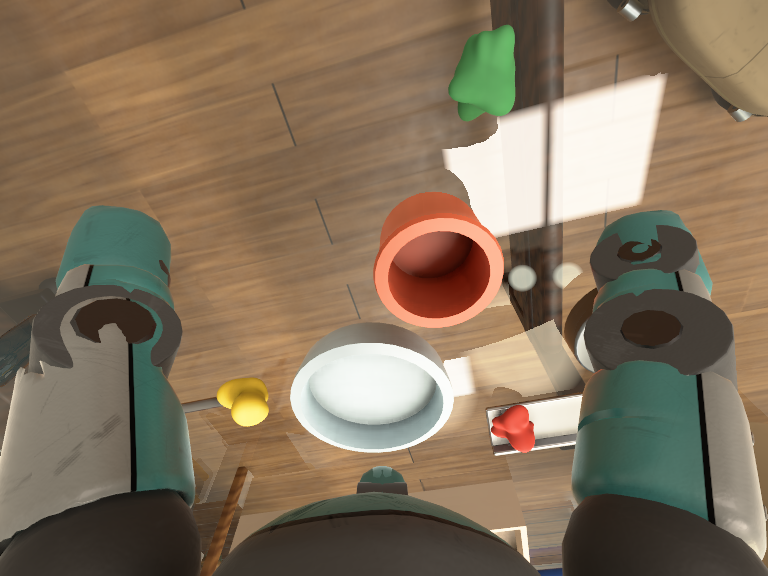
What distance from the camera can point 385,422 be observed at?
0.936 feet

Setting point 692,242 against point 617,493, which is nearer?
point 617,493

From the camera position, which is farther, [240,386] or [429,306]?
[240,386]

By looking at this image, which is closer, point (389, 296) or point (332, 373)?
point (389, 296)

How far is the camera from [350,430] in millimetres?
278

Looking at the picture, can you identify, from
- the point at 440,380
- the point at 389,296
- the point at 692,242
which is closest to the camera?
the point at 692,242

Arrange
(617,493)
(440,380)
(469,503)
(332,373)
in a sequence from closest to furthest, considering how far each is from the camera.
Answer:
1. (617,493)
2. (440,380)
3. (332,373)
4. (469,503)

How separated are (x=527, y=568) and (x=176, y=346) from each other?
0.224 ft

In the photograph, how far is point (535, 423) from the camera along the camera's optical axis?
0.292 metres

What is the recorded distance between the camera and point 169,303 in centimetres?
8.6

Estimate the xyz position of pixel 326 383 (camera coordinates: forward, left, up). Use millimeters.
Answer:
(262, 41, -69)

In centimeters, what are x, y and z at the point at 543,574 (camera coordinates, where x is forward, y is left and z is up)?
(43.4, -19.0, -34.2)

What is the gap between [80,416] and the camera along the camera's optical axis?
54 mm

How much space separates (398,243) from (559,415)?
21.7cm

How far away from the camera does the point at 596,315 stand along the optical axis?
0.253 feet

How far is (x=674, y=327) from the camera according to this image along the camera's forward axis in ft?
0.216

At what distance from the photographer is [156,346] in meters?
0.070

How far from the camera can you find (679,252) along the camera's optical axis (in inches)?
3.14

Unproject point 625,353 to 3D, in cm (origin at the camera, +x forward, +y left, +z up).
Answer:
(6.8, -4.5, -1.2)

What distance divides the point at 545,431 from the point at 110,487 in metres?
0.313

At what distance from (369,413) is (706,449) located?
0.808 ft

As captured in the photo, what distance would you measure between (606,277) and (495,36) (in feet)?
0.369
